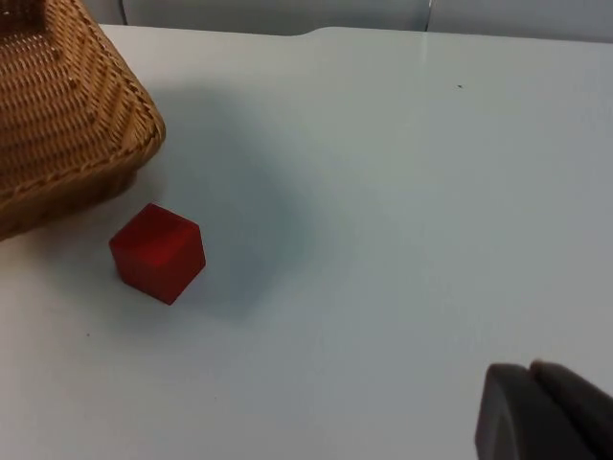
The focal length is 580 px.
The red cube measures 67 mm across.
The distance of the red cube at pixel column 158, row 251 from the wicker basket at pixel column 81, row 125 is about 188 mm.
